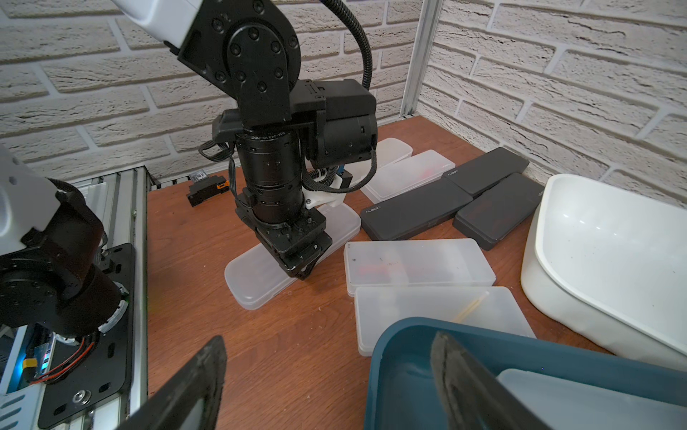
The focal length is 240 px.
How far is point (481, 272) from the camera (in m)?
0.324
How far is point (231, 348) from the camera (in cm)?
27.6
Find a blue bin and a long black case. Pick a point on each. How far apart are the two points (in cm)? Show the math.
Blue bin: pixel (404, 405), depth ≈ 23.8 cm
Long black case: pixel (404, 215), depth ≈ 39.2 cm
Gap across the image ≈ 17.8 cm
Depth gap = 39.2 - 23.8 = 15.4 cm
Total distance = sqrt(gap across the image^2 + depth gap^2) = sqrt(17.8^2 + 15.4^2) = 23.5 cm
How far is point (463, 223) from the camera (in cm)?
38.7
